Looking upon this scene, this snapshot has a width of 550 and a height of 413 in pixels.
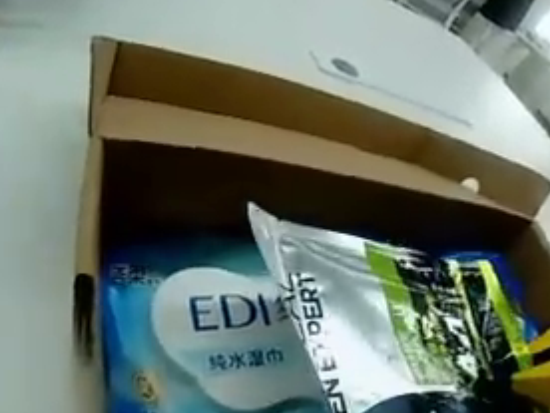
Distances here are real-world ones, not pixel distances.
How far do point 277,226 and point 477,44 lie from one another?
12.157 ft

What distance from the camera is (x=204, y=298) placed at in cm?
18.7

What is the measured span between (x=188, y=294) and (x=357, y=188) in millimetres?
97

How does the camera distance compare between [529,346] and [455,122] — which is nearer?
[529,346]

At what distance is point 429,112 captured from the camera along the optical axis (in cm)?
56.7

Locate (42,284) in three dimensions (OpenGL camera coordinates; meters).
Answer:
(-0.124, -0.037, -0.195)

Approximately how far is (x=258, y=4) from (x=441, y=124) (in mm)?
321

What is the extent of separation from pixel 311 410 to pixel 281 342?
0.033 meters

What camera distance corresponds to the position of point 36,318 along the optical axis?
0.182m

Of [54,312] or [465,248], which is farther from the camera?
[465,248]

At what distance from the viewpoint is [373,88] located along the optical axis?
1.739ft

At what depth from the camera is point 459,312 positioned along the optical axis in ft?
0.572

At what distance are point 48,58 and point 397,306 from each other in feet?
1.122

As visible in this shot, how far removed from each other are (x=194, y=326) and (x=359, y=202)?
104 millimetres

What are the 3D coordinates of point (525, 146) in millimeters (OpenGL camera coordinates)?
(476, 127, -705)

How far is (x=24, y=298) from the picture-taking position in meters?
0.186

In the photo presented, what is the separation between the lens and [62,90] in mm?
296

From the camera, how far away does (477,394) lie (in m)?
0.151

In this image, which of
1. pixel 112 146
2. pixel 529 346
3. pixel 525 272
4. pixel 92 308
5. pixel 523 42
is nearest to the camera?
pixel 92 308

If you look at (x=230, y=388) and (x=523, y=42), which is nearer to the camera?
(x=230, y=388)

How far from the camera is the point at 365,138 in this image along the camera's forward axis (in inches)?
14.69

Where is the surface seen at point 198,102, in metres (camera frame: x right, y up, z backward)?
(-0.059, 0.078, -0.309)

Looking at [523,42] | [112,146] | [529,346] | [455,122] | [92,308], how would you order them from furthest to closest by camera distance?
[523,42] > [455,122] > [529,346] > [112,146] > [92,308]
